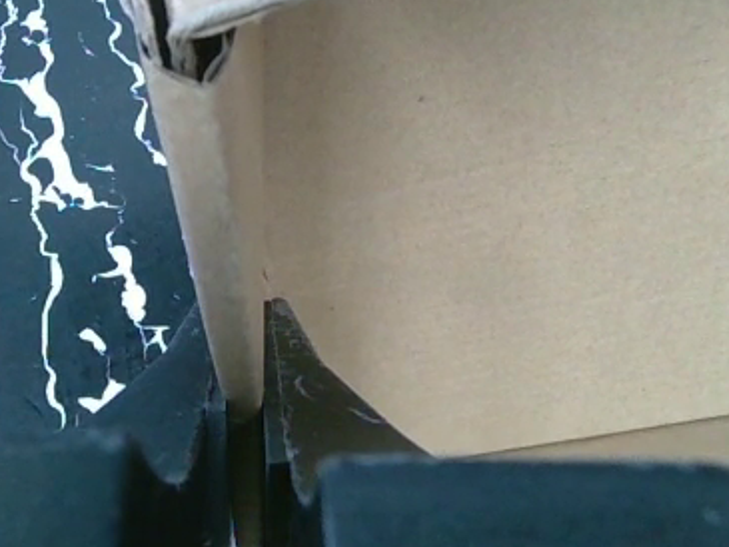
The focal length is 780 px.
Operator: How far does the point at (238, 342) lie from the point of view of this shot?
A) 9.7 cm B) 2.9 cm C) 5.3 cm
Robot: A)
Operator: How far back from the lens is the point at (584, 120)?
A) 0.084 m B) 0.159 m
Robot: B)
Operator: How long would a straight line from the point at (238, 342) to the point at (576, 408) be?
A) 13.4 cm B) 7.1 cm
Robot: A)
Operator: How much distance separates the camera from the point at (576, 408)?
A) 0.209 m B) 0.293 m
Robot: A)
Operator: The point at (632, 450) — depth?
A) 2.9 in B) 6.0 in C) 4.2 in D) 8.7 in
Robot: D)
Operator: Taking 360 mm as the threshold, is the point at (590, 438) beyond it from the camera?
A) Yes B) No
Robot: B)
